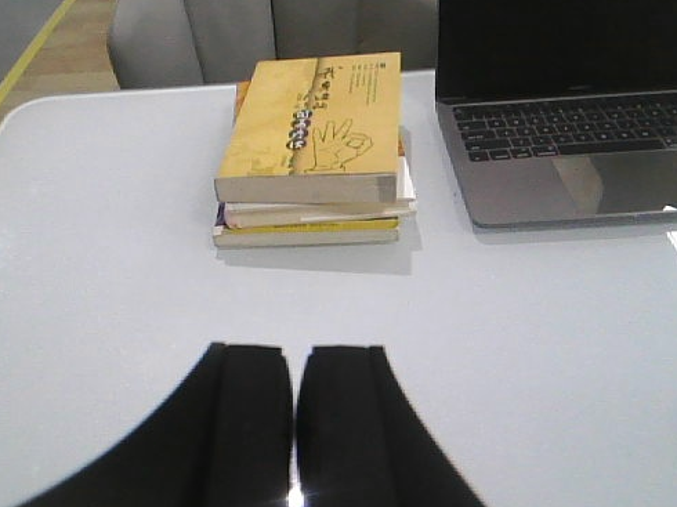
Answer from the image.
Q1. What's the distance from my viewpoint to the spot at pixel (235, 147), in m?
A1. 0.559

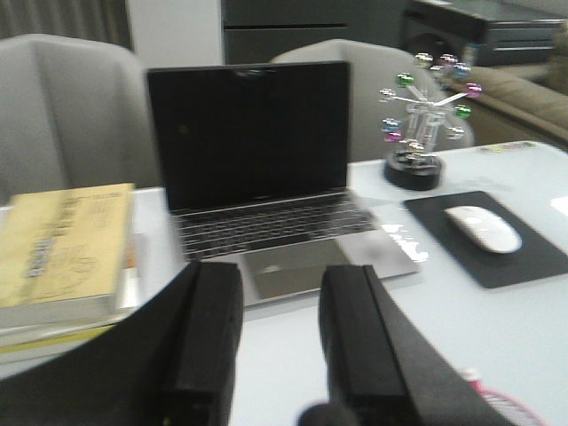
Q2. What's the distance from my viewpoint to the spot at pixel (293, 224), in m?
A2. 0.633

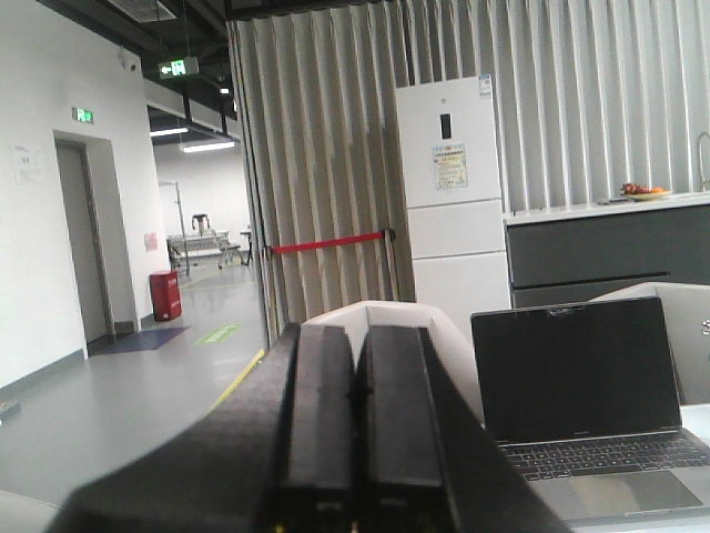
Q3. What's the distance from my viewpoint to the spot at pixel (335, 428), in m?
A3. 0.083

